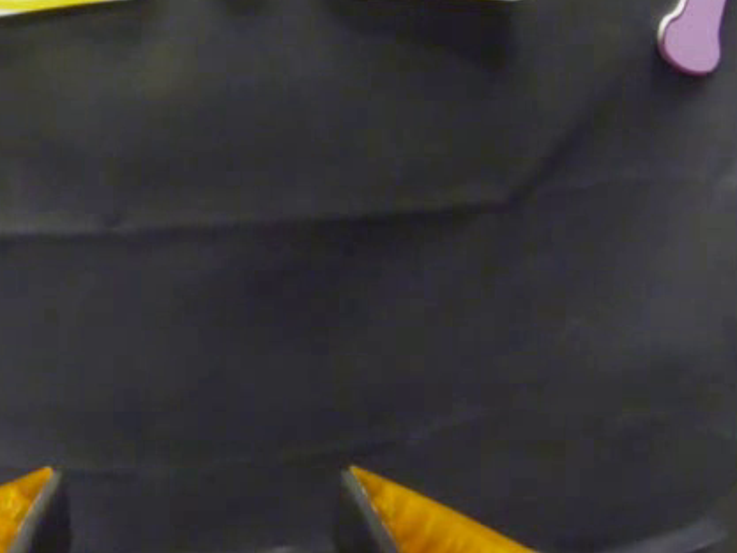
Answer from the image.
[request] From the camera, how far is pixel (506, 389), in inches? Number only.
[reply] 25
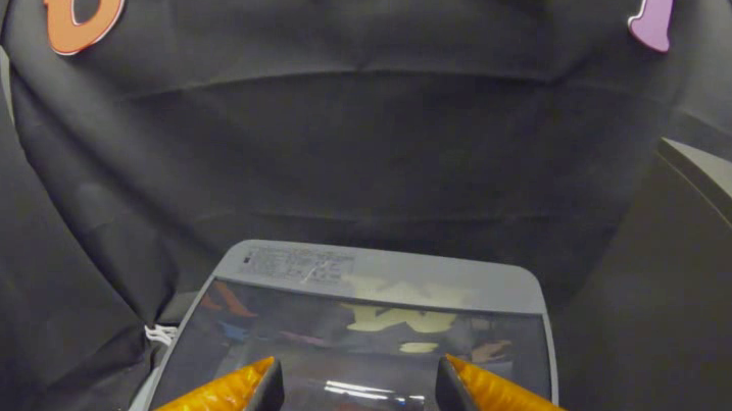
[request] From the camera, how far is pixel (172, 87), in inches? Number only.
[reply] 19
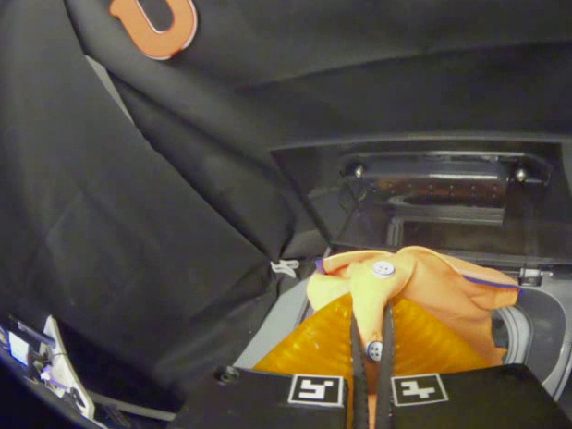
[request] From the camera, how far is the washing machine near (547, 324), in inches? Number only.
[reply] 10
